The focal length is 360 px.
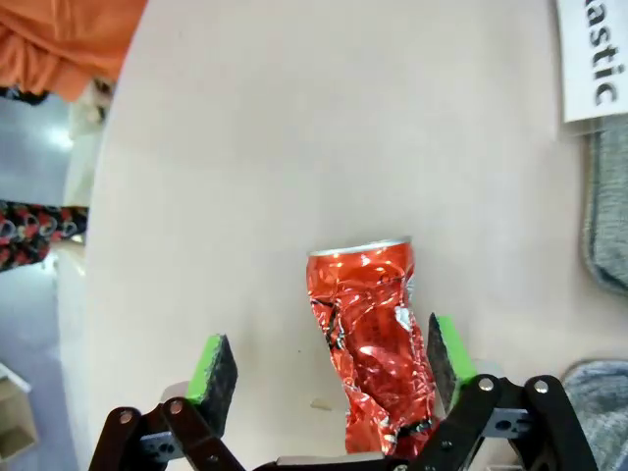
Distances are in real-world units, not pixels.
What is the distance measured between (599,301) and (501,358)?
7.6 centimetres

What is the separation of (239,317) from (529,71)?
0.774 feet

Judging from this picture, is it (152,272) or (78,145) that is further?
(78,145)

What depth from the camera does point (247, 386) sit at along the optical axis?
207 millimetres

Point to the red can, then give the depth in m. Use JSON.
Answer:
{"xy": [369, 335], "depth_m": 0.151}

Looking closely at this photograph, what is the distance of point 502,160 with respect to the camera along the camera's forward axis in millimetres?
180

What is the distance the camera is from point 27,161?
1.26 meters

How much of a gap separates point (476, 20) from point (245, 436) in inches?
12.18

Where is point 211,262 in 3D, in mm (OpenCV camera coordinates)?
(-62, 13, 209)

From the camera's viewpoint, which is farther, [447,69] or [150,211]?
[150,211]

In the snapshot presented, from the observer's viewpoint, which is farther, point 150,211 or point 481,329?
point 150,211

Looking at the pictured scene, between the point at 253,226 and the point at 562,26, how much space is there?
24.2cm

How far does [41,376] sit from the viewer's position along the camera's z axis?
1.33 metres

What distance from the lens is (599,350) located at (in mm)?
169

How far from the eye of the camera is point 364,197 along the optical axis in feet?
0.64

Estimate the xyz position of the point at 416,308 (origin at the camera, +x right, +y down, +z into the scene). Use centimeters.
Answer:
(5.7, 3.7, 19.0)

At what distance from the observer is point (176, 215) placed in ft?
0.70

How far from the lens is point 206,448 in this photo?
0.07 meters
